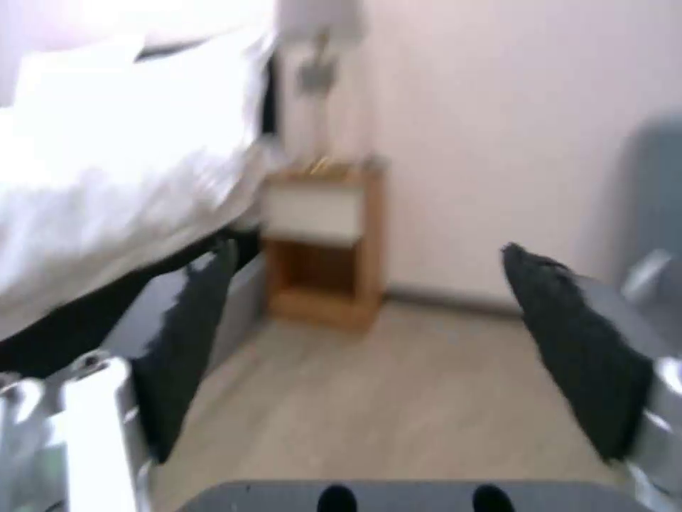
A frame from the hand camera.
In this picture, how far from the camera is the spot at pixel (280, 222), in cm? Close to 125.3 cm.
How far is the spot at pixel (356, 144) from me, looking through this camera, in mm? About 1458 mm.
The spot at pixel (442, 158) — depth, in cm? Somewhere near 134.6 cm.
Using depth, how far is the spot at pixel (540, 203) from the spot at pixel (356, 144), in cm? About 72.3 cm apart.
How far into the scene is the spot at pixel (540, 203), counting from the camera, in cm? Its depth is about 124.9 cm.
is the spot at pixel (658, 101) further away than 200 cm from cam No
